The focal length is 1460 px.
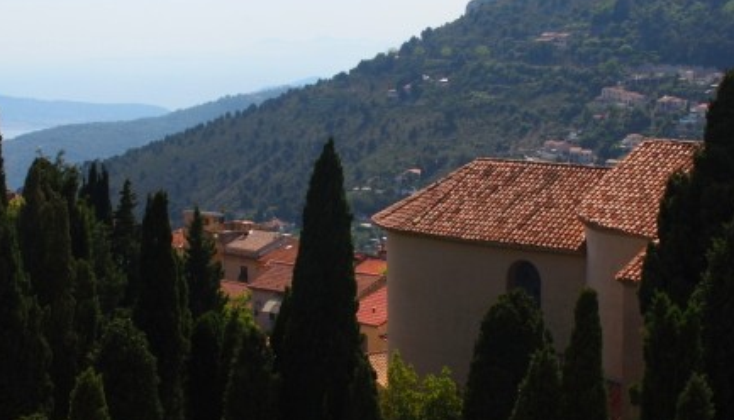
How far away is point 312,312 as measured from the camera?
25.1 metres

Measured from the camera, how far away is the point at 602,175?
2849 centimetres

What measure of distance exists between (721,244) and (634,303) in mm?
4652

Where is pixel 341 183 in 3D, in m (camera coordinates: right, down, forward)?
(-0.44, -0.45, 25.57)

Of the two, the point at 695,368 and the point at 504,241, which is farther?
the point at 504,241

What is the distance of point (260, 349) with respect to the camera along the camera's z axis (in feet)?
80.3

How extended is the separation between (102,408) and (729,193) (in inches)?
412

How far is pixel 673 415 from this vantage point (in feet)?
63.7

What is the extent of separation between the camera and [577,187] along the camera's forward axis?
29.1 meters

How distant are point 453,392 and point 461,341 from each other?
13.0 ft

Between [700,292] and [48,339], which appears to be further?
[48,339]

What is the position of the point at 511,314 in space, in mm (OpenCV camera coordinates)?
(2376, 1722, 24026)

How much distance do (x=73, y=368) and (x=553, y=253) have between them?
9.09 metres

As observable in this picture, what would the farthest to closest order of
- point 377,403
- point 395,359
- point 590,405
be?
point 395,359, point 377,403, point 590,405

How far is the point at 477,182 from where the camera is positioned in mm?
30691

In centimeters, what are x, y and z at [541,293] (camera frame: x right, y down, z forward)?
(336, 162, 2802)

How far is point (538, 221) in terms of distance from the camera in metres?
28.4

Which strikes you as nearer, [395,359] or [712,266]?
[712,266]

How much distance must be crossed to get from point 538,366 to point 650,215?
734 centimetres

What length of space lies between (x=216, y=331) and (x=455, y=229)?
5.12m

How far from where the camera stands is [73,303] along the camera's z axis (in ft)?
85.5

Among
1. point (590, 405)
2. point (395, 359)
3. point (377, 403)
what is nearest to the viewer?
point (590, 405)

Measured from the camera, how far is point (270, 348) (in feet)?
84.7
